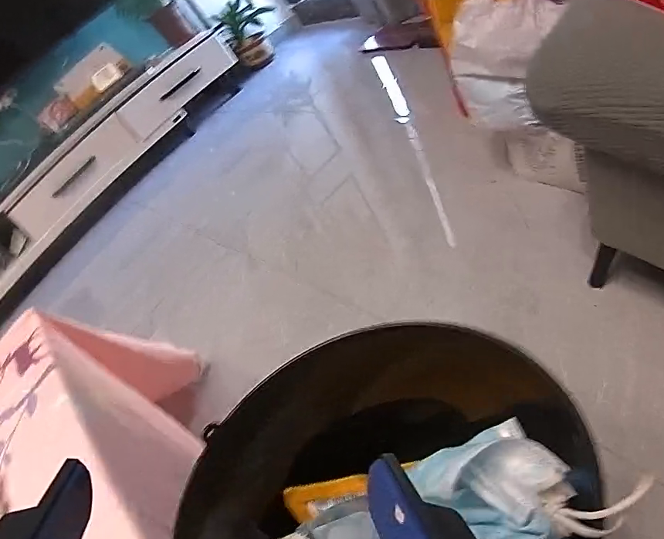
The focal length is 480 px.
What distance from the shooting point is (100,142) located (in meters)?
1.715

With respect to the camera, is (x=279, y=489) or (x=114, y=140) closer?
(x=279, y=489)

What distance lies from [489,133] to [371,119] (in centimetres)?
40.4

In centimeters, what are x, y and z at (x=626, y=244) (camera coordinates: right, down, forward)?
(42.3, -5.2, 58.5)

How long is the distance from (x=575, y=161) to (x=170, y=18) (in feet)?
6.215

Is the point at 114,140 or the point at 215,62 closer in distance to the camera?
the point at 114,140

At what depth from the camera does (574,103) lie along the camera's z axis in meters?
0.456

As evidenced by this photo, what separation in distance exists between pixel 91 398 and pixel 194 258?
0.871m

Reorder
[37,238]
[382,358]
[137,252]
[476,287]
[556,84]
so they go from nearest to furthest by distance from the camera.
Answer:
[382,358] < [556,84] < [476,287] < [137,252] < [37,238]

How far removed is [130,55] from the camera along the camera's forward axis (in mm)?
1925

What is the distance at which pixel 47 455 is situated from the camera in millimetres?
324

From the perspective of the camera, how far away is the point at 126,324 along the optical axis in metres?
1.179

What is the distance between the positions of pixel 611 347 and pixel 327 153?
948 mm

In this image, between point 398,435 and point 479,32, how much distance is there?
2.277 ft

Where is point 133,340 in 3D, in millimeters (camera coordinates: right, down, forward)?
(-323, 113, 724)

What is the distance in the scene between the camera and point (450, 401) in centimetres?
30.0

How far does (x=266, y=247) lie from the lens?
1143 mm

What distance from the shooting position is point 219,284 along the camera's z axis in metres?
1.120

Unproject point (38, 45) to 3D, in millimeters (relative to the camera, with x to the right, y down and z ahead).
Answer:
(-1187, -1040, 1616)

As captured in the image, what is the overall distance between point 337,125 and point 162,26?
45.52 inches

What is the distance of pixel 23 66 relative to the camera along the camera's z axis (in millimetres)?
1603

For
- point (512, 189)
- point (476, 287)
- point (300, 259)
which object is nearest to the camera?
point (476, 287)
